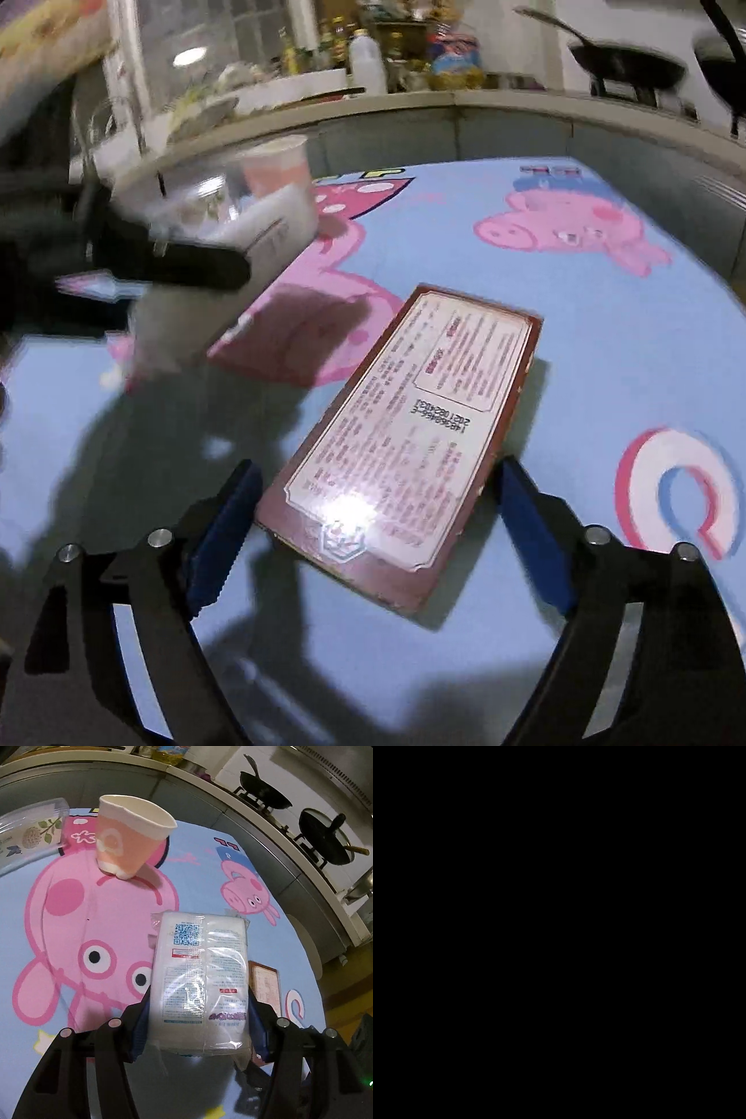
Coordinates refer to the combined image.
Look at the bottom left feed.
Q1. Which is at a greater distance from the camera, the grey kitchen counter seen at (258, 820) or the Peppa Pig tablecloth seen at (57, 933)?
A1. grey kitchen counter

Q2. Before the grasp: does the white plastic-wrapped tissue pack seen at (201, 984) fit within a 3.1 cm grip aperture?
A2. nope

